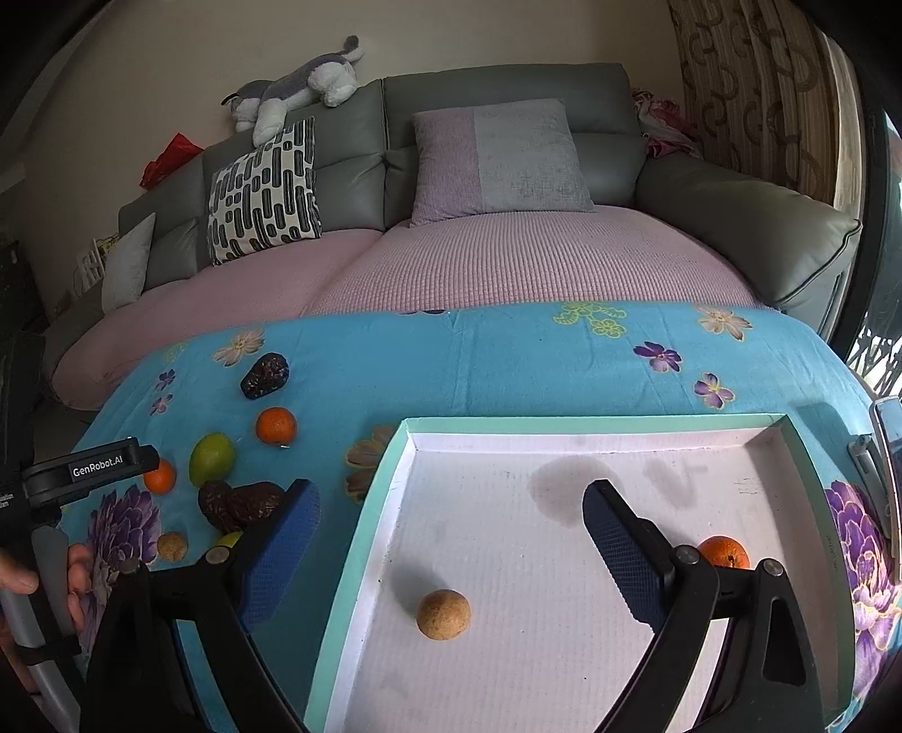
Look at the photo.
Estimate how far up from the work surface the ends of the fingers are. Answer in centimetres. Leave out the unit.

8

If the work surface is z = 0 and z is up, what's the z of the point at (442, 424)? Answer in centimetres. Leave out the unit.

3

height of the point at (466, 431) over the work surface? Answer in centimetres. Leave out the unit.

2

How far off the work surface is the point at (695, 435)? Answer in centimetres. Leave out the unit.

2

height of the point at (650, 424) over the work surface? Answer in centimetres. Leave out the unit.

3

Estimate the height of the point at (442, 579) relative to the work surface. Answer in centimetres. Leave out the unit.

0

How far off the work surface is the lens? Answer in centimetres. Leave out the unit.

19

